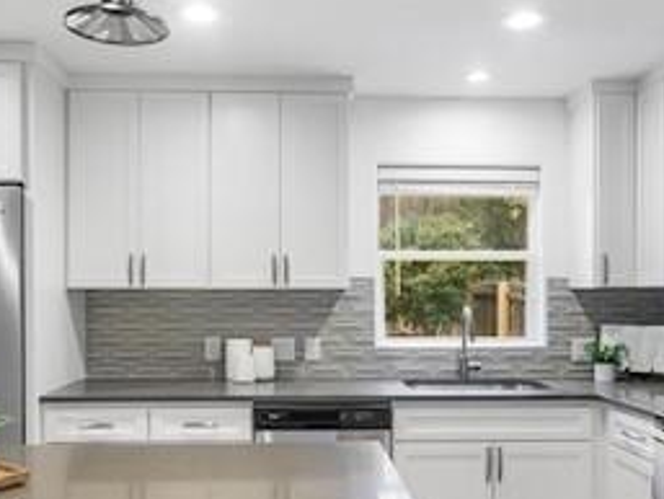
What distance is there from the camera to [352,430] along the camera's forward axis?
11.8ft

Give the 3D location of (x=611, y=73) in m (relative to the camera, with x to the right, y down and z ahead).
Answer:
(1.33, -0.83, 3.95)

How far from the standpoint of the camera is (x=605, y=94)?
4.04 m

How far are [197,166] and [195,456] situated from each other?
2060 millimetres

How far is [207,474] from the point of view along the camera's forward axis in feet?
6.44

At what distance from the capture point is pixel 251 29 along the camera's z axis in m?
3.32

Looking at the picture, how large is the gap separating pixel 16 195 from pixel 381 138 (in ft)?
6.17

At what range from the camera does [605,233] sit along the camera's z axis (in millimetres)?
3998

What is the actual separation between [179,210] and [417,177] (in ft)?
4.21

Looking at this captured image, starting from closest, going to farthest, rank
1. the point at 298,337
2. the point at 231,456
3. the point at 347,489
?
the point at 347,489 < the point at 231,456 < the point at 298,337

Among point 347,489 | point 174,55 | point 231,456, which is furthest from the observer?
point 174,55

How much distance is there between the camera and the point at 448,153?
4.38 meters

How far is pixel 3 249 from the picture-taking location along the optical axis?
339cm

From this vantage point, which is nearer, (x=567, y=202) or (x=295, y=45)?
(x=295, y=45)

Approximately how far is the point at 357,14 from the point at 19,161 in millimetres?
1540

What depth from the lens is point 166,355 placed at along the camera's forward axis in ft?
13.9

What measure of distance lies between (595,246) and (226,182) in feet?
6.00

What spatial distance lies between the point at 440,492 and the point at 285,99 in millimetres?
1992

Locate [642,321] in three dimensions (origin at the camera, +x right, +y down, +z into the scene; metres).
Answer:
(1.66, 0.39, 4.37)

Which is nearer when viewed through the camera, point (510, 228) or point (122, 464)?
point (122, 464)

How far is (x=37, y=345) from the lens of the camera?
348 centimetres

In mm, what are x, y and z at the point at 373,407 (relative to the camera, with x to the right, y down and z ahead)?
(184, 704, 3607)

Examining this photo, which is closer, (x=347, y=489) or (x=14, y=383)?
(x=347, y=489)
